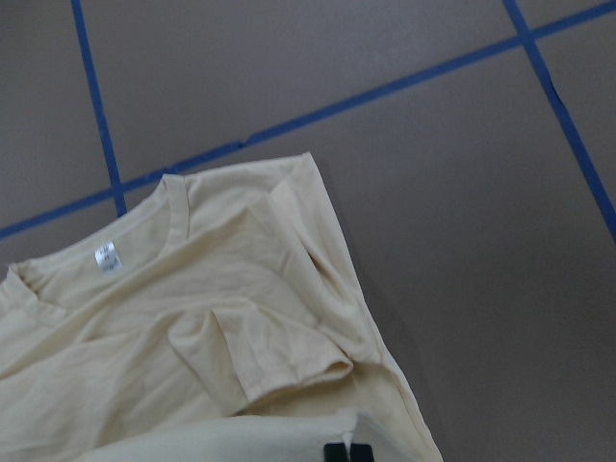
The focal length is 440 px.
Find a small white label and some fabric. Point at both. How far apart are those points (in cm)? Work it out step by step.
Small white label: pixel (108, 259), depth: about 41.4 cm
Fabric: pixel (232, 312), depth: about 38.3 cm
Difference across the image: about 12.9 cm
Depth difference = 41.4 - 38.3 = 3.1 cm
Straight-line distance = sqrt(difference across the image^2 + depth difference^2) = sqrt(12.9^2 + 3.1^2) = 13.3 cm
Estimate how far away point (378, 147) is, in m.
0.394
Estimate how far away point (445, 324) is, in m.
0.352
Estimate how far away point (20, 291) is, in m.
0.422
